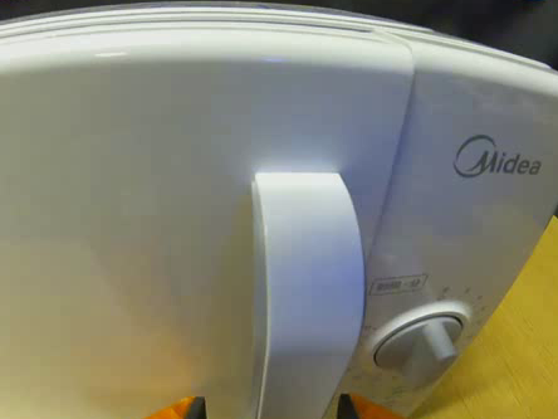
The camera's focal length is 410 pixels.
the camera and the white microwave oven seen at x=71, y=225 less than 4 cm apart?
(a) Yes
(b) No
(b) No
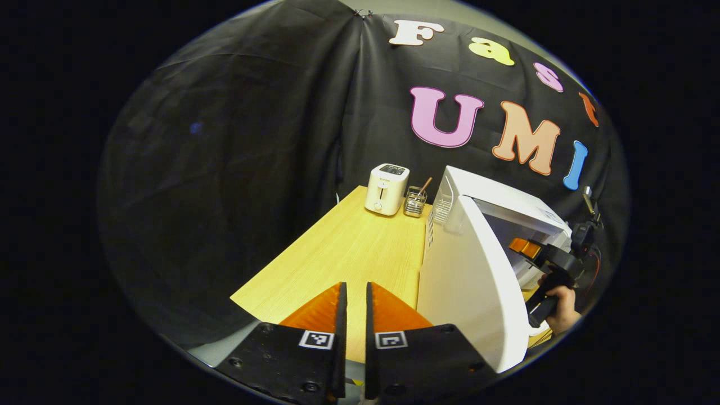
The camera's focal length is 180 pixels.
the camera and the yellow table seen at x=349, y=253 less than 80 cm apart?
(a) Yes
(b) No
(a) Yes
